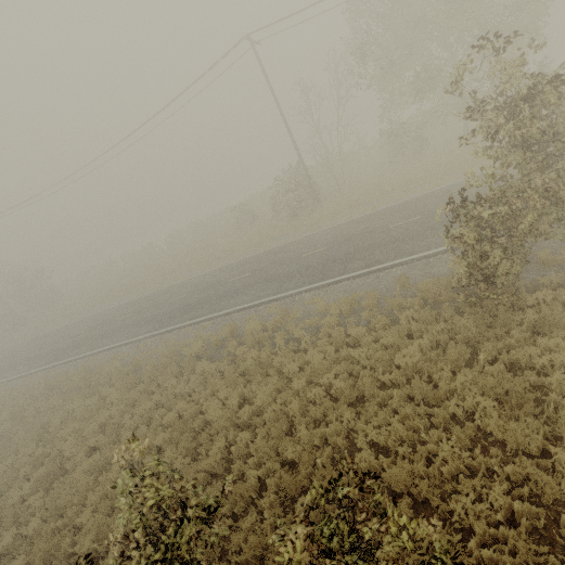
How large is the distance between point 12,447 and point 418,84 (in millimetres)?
28197

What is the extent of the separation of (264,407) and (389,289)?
6.21 metres

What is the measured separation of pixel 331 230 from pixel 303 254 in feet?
9.18

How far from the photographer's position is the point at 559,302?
28.5 feet

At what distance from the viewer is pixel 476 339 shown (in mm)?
8894

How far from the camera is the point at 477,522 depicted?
17.5 feet

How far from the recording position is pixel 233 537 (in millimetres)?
7238

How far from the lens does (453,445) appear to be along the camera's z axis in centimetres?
653

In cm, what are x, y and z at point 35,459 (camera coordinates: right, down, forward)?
(-921, 664, 1355)

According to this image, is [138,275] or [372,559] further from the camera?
[138,275]

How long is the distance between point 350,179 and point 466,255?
2284cm

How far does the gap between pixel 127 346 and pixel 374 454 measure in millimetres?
17018

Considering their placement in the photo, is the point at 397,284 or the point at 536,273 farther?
the point at 397,284

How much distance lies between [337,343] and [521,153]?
7.23 m

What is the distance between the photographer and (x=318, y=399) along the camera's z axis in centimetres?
965

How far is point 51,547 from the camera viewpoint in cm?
948

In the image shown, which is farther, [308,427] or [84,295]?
[84,295]

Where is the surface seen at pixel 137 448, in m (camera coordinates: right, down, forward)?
(-1.77, 2.04, 4.36)

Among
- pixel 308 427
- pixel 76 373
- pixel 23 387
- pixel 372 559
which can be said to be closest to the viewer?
pixel 372 559

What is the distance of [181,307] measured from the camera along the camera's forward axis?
2129 centimetres

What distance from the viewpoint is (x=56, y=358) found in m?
24.5

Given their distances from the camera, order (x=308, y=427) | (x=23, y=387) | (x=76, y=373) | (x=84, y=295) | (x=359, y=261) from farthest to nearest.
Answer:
1. (x=84, y=295)
2. (x=23, y=387)
3. (x=76, y=373)
4. (x=359, y=261)
5. (x=308, y=427)
